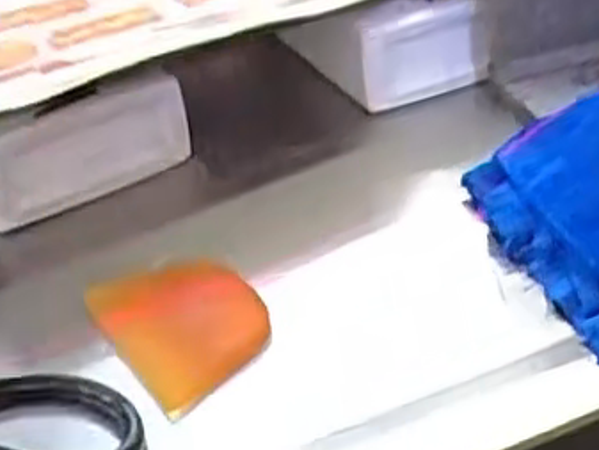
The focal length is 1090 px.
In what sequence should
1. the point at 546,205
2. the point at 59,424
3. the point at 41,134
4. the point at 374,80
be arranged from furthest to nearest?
the point at 374,80 → the point at 41,134 → the point at 546,205 → the point at 59,424

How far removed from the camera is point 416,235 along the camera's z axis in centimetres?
50.2

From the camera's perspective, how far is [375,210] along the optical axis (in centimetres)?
51.3

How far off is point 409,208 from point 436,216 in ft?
0.045

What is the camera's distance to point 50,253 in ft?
1.671

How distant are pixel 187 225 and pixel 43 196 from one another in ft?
0.236

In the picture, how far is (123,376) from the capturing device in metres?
0.424

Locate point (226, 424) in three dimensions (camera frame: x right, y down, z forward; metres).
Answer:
(-0.027, 0.073, 0.401)

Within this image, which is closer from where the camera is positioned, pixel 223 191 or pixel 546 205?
pixel 546 205

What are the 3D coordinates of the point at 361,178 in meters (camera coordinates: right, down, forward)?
(0.031, -0.023, 0.536)

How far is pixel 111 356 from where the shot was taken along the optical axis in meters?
0.435

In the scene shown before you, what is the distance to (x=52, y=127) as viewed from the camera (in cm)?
50.7

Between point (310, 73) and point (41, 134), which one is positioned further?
point (310, 73)

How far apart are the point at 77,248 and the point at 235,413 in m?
0.144

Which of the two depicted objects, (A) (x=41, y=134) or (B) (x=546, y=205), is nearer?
(B) (x=546, y=205)

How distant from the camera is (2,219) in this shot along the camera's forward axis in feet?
1.718

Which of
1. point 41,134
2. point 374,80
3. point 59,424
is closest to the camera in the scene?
point 59,424

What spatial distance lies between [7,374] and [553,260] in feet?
0.730

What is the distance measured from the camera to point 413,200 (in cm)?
51.2

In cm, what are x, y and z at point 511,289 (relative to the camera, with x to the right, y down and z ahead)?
(8.9, 2.7, 45.1)

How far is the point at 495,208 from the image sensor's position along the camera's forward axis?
0.474 m

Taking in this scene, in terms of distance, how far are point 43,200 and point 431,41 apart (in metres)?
0.215

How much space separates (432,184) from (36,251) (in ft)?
0.622
